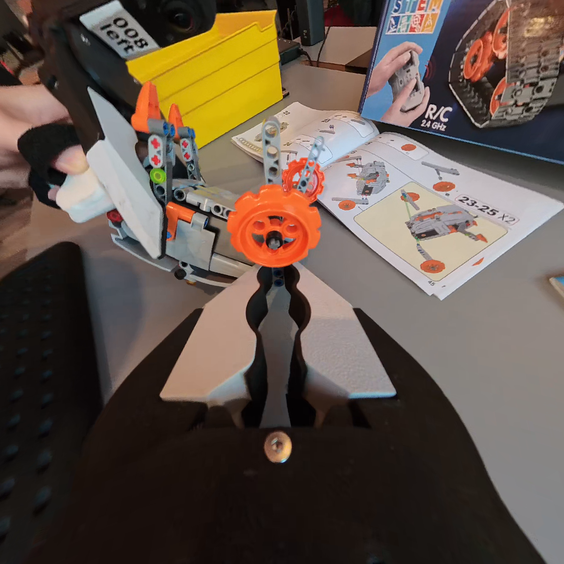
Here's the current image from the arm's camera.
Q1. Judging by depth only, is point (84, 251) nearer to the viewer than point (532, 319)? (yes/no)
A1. no

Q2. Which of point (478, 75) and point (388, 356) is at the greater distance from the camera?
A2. point (478, 75)

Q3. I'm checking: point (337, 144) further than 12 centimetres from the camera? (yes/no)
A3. yes

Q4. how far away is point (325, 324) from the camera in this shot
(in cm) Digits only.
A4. 9

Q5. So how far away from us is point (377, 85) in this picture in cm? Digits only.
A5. 25

